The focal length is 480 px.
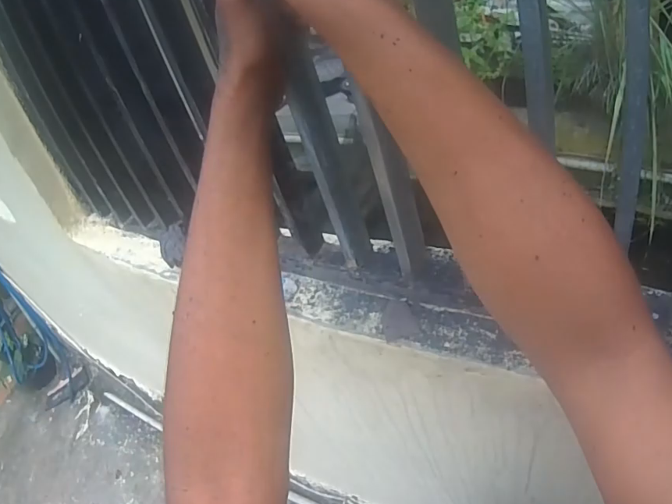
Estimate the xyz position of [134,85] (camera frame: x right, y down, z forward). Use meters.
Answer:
(-0.226, -0.187, 0.482)

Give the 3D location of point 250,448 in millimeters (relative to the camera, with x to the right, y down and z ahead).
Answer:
(-51, 112, 258)

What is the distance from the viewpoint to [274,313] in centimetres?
29.9

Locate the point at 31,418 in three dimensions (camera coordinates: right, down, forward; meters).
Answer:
(-1.932, 1.007, 2.441)

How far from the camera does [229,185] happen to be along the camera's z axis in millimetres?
295

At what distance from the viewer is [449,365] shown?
441 mm

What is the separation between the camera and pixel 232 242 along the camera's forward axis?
0.946ft

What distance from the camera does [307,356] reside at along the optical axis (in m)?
0.58

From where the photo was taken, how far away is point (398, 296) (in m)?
0.50

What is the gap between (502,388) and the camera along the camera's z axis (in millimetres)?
422

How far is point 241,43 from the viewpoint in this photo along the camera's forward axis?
0.959 ft

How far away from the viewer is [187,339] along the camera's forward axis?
27.4cm
